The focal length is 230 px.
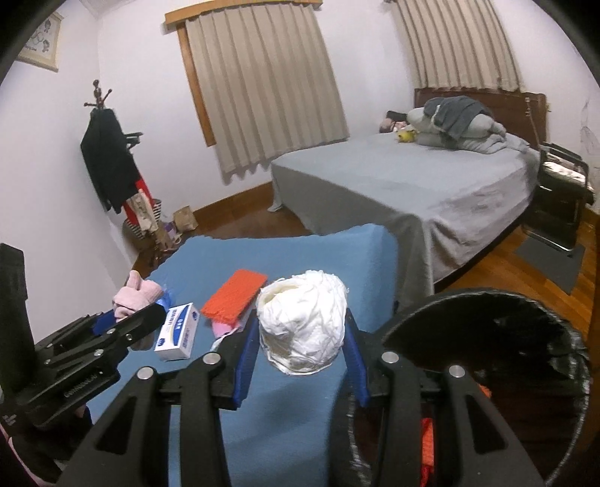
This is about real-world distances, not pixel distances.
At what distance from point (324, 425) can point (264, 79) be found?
2.734 meters

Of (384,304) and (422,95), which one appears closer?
(384,304)

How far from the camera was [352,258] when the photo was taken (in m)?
0.431

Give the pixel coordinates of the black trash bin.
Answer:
[487, 310]

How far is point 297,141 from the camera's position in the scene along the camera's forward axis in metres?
2.417

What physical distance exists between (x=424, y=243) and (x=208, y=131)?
91.10 inches

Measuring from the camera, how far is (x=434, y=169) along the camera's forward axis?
3.002 ft

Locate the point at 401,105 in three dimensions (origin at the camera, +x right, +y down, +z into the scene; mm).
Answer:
(1417, -2108, 2498)

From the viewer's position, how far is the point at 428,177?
827 mm

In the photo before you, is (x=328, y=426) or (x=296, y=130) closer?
(x=328, y=426)

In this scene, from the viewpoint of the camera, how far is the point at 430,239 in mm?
645

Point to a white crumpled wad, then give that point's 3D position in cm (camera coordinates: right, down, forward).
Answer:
[303, 322], at (0.1, 3.1, 10.2)

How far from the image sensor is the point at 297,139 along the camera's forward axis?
2408 mm

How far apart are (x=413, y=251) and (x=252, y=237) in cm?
140.6

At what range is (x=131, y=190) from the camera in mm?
1222

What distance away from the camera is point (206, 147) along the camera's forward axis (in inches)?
83.53

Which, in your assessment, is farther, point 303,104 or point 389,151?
point 303,104

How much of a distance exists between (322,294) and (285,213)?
2.024m

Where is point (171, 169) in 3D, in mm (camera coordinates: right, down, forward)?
(-1386, -924, 2065)
